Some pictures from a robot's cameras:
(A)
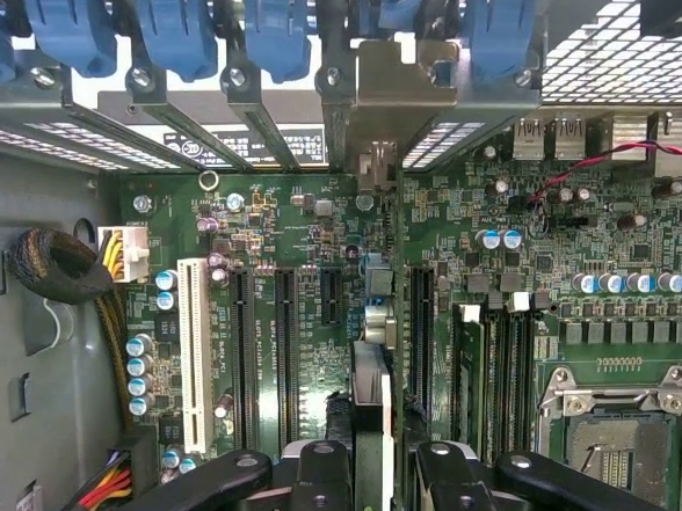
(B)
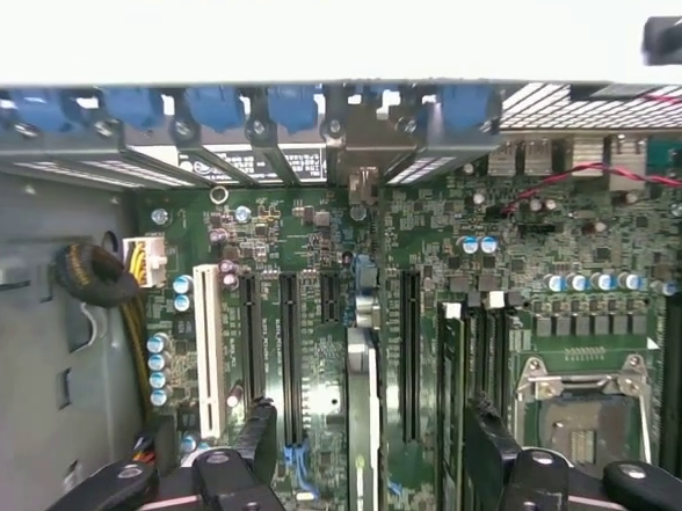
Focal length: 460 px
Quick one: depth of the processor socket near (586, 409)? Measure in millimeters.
~240 mm.
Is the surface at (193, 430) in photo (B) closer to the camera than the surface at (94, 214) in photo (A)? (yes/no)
No.
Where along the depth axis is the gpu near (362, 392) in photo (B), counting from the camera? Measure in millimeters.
~169 mm.
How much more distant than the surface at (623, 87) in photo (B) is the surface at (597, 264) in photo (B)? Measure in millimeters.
~147 mm.
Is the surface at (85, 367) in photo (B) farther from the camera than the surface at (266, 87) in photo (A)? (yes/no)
Yes.
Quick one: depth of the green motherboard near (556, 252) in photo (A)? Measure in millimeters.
~208 mm.
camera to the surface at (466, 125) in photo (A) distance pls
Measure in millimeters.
~115 mm.
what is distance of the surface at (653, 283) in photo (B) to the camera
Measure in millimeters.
~239 mm.
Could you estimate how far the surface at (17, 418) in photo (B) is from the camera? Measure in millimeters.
~149 mm.
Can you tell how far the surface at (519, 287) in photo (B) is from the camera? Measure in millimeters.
~237 mm.
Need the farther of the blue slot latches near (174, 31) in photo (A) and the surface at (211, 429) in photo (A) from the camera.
The surface at (211, 429) in photo (A).
